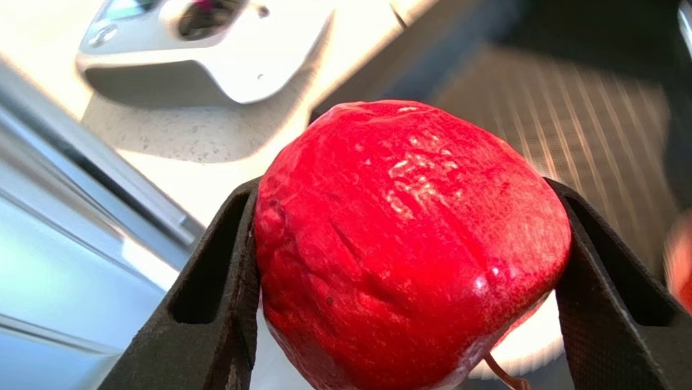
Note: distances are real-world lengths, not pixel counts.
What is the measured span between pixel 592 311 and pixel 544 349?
12.1cm

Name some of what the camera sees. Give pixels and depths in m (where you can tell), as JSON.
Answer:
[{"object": "shiny red apple", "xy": [408, 246]}, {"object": "dark ribbed mat", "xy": [578, 115], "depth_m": 0.242}]

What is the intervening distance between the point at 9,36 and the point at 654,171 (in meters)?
0.49

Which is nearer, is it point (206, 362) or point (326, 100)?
point (206, 362)

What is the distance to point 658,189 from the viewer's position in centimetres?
21.3

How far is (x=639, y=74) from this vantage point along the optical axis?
247 millimetres

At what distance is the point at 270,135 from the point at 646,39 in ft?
0.78

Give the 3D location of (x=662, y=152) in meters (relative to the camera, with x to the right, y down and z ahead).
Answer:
(0.165, -0.022, 0.222)

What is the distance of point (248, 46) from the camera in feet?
0.82

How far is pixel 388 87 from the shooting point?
25.0cm

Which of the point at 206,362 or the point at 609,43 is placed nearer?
the point at 206,362

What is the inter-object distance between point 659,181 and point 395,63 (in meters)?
0.15

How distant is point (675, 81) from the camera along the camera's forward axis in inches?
9.48

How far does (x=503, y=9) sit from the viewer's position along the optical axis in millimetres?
289

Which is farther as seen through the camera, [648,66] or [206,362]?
[648,66]

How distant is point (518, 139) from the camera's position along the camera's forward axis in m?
0.24

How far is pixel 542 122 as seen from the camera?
0.24 m

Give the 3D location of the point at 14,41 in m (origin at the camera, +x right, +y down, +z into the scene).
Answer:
(-0.277, -0.128, 0.384)
